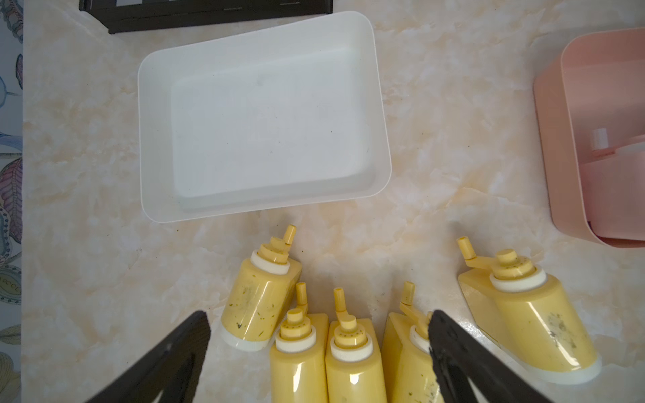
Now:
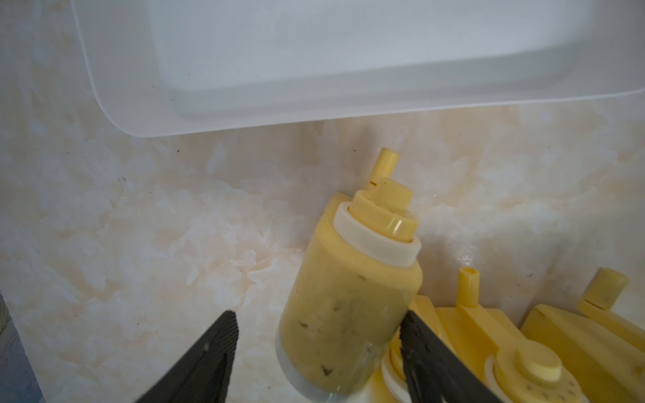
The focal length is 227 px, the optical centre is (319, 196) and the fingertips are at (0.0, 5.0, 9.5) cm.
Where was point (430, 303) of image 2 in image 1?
[326, 317]
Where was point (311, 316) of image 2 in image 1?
[234, 299]
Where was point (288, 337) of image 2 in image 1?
[222, 314]
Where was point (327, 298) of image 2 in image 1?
[240, 287]
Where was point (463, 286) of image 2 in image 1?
[335, 299]
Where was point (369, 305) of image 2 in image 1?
[257, 288]
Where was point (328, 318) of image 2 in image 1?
[240, 297]
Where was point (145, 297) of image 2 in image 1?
[138, 337]
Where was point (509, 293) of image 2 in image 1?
[374, 307]
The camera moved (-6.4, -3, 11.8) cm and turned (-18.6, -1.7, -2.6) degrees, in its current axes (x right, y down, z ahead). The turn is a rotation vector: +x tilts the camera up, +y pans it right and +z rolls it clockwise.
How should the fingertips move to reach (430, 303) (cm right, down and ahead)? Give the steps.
Match in image 1: (326, 317)
Lens distortion: small
With the camera's turn undone = (326, 317) rotated by (18.6, 1.7, 2.6) degrees = (328, 234)
Shift in x = 328 − 430 = -102 px
Pixels from centre = 328 − 319 = 9 px
Depth = (focal length × move right − pixels from centre × move ahead) / shift = (227 × (-6.4) − 9 × 11.8) / (-102) = (-1452.8 − 106.2) / (-102) = -1559 / (-102) = 15.3 cm
Right of the camera ≈ 7.5 cm
Down from the camera ≈ 6.8 cm
Offset = (right, down, depth) − fingertips = (7.5, 6.8, 15.3) − (0.0, 5.0, 9.5) = (7.5, 1.8, 5.8) cm
If I closed now, would that point be between the fingertips? no
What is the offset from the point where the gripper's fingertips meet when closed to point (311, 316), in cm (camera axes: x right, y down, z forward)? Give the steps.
Match in image 1: (234, 299)
Lens distortion: small
With the camera's turn undone = (234, 299) rotated by (18.6, 1.7, 2.6) degrees = (246, 215)
Shift in y = 215 − 316 = -101 px
Pixels from centre = 215 − 196 = 19 px
Depth = (focal length × move down − pixels from centre × move ahead) / shift = (227 × (-3) − 19 × 11.8) / (-101) = (-681 − 224.2) / (-101) = -905.2 / (-101) = 9.0 cm
Right of the camera ≈ -0.3 cm
Down from the camera ≈ 4.5 cm
Offset = (right, down, depth) − fingertips = (-0.3, 4.5, 9.0) − (0.0, 5.0, 9.5) = (-0.3, -0.5, -0.5) cm
If I closed now, would that point be between the fingertips? yes
